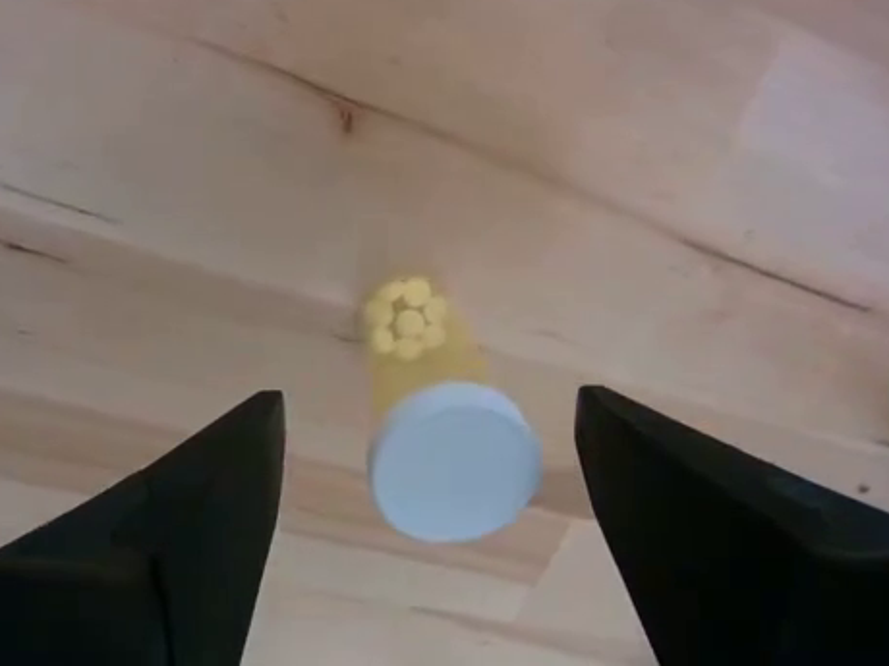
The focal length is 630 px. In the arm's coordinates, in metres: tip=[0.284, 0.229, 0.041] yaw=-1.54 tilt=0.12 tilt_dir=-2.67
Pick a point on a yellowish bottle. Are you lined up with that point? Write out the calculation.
Yellowish bottle: at (447, 470)
Going straight down, the gripper lands at: (445, 418)
Offset right in the picture ≈ -0.003 m
Offset up in the picture ≈ 0.003 m
Picture right, in the arm's axes = (cos(yaw), sin(yaw)) = (cos(-1.54), sin(-1.54)) = (0.031, -1.000)
Picture up, in the arm's axes = (-sin(yaw), cos(yaw)) = (1.000, 0.031)
Move = offset right × picture right + offset up × picture up = -0.003 × (0.031, -1.000) + 0.003 × (1.000, 0.031) = (0.003, 0.003) m
Goal = tip + move = (0.284, 0.229) + (0.003, 0.003) = (0.287, 0.232) m
Length of the move = √(0.003² + 0.003²) = 0.004 m
Lined up (within 0.02 m)? 0.004 < 0.02, so yes
